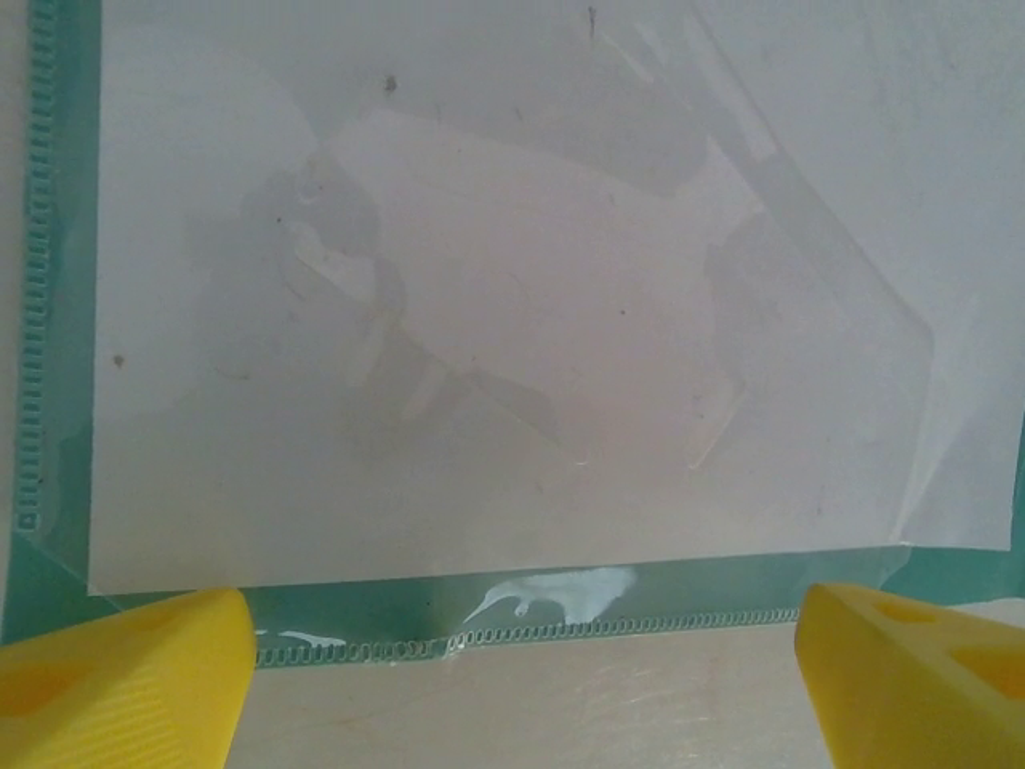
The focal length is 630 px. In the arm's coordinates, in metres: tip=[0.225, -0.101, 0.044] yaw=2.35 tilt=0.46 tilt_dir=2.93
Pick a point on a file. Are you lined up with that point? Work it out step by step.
File: at (513, 321)
Where the gripper would land: (465, 538)
Error right in the image ≈ 0.010 m
Error up in the image ≈ 0.041 m
Image right, in the arm's axes = (cos(yaw), sin(yaw)) = (cos(2.35), sin(2.35)) = (-0.703, 0.711)
Image up, in the arm's axes = (-sin(yaw), cos(yaw)) = (-0.711, -0.703)
Move = error right * image right + error up * image up = 0.010 * (-0.703, 0.711) + 0.041 * (-0.711, -0.703) = (-0.036, -0.022) m
Target = tip + move = (0.225, -0.101) + (-0.036, -0.022) = (0.189, -0.123) m
Length of the move = sqrt((-0.036)^2 + (-0.022)^2) = 0.042 m
Lined up (within 0.02 m)? 0.042 >= 0.02, so no
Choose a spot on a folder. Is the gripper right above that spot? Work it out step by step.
Folder: at (402, 617)
Where the gripper would land: (465, 538)
Error right in the image ≈ -0.013 m
Error up in the image ≈ -0.014 m
Image right, in the arm's axes = (cos(yaw), sin(yaw)) = (cos(2.35), sin(2.35)) = (-0.703, 0.711)
Image up, in the arm's axes = (-sin(yaw), cos(yaw)) = (-0.711, -0.703)
Move = error right * image right + error up * image up = -0.013 * (-0.703, 0.711) + (-0.014) * (-0.711, -0.703) = (0.019, 0.001) m
Target = tip + move = (0.225, -0.101) + (0.019, 0.001) = (0.244, -0.100) m
Length of the move = sqrt(0.019^2 + 0.001^2) = 0.019 m
Lined up (within 0.02 m)? 0.019 < 0.02, so yes
